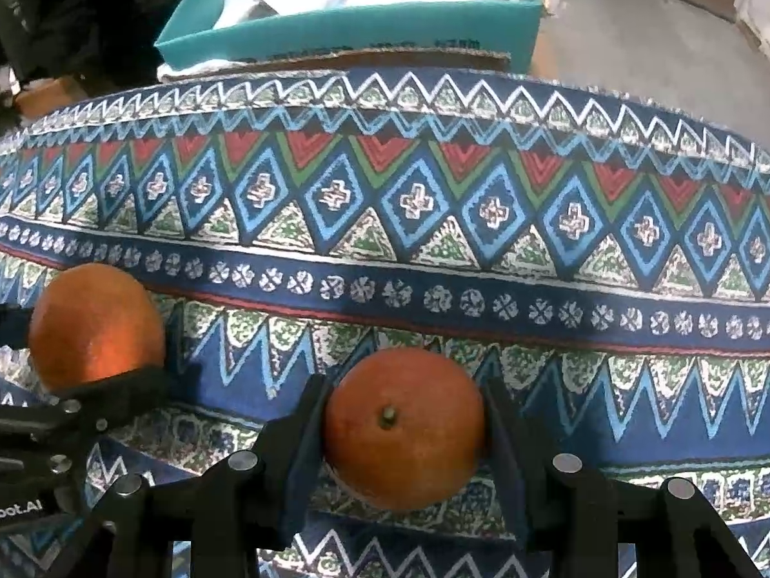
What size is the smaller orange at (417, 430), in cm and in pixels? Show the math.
Physical span ≈ 4.3 cm
Edge pixels: (323, 426), (486, 433)
Apparent span = √((486 - 323)² + (433 - 426)²) = 163 px
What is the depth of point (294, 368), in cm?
15.7
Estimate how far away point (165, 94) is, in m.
0.19
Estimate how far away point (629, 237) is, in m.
0.16
